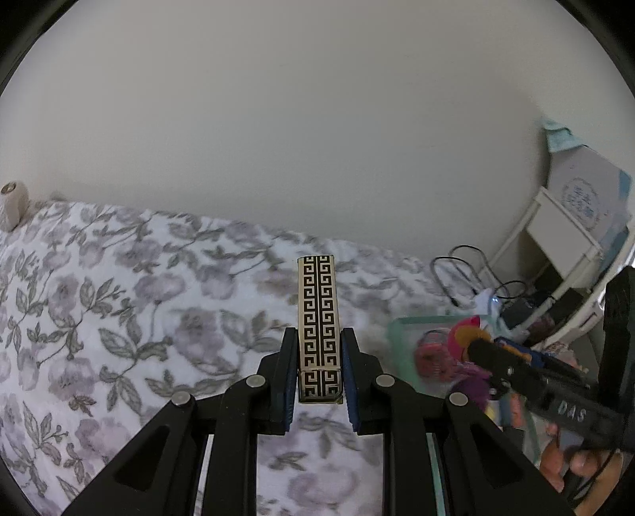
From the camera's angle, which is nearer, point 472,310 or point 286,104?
point 286,104

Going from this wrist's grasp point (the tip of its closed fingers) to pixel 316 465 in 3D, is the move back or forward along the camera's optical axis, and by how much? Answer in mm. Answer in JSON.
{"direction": "forward", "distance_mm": 44}

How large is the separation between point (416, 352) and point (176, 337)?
27.9 centimetres

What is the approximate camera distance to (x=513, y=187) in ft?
1.289

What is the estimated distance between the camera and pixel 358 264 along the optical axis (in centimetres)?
38.9

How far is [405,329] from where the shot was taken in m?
0.311

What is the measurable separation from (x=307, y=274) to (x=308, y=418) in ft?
0.525

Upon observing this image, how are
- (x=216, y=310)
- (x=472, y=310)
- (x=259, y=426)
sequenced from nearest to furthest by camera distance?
1. (x=259, y=426)
2. (x=216, y=310)
3. (x=472, y=310)

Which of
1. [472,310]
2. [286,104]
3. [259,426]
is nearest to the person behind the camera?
[259,426]

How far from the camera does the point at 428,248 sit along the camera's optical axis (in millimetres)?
503

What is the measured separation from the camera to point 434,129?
0.322 meters

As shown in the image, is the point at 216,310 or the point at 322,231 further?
the point at 322,231

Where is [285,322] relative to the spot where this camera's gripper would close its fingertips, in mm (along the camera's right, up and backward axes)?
(-35, -23, -145)

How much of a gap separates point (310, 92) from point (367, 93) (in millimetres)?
84

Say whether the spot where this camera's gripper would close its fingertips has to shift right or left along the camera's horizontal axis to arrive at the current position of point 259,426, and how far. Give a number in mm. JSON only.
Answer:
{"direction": "left", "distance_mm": 19}

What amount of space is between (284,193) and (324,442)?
14.02 inches

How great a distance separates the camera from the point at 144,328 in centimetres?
21.2

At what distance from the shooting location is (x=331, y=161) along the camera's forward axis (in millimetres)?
358

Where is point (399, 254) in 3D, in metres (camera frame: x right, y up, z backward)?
(0.158, 0.034, -0.446)

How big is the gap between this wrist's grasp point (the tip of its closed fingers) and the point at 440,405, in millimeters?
77

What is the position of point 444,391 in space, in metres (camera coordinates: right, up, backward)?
(0.155, -0.143, -0.241)

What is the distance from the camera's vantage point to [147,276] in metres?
0.257

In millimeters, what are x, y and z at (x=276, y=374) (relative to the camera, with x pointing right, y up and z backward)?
(-15, -39, -87)

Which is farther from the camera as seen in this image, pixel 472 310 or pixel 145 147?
pixel 472 310

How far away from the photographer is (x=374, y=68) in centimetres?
25.4

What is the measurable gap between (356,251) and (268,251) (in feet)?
0.492

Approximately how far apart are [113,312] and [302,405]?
0.776 ft
